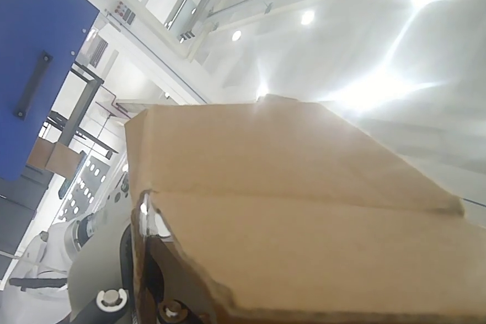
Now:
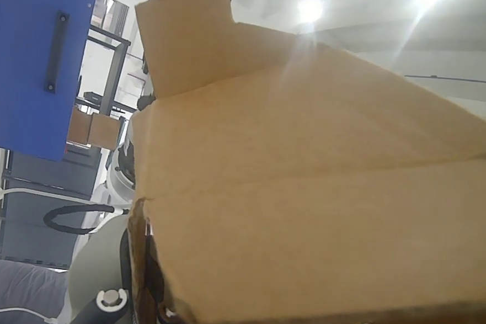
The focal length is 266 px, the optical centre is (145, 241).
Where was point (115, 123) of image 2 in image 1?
[75, 156]
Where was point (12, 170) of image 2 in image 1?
out of view
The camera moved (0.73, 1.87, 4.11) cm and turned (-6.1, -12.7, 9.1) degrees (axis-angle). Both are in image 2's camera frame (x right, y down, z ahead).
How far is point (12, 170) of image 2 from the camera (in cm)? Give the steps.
Match in image 1: out of view, so can't triangulate
Depth by eye: about 407.7 cm
